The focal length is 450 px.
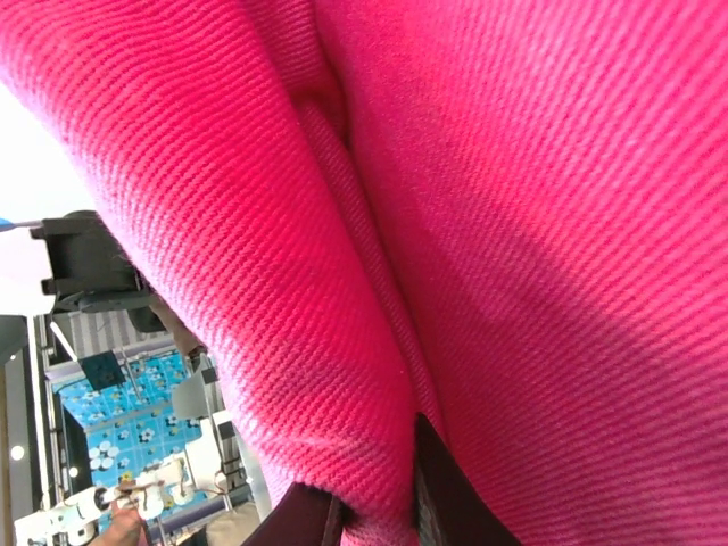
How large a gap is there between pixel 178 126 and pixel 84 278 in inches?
14.57

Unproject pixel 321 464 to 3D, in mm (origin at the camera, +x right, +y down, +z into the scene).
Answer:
(-7, 29, 68)

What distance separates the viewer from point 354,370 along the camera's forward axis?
0.072 metres

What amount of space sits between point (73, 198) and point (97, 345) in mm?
3116

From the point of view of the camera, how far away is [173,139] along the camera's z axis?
0.236ft

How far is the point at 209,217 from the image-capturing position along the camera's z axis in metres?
0.071

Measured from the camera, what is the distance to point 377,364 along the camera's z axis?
7.6 centimetres

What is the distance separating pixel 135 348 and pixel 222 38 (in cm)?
383.1

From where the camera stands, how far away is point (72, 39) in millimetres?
70

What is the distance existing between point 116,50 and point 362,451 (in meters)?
0.075

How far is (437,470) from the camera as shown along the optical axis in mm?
68

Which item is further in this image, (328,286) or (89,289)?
(89,289)

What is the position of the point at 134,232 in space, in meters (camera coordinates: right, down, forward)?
(-0.038, -0.007, 0.073)

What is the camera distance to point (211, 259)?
7.0 cm

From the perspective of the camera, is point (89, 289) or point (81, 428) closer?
point (89, 289)

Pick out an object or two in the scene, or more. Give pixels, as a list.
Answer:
- pants (478,228)

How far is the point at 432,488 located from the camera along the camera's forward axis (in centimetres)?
6.3

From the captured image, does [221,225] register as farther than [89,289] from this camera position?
No
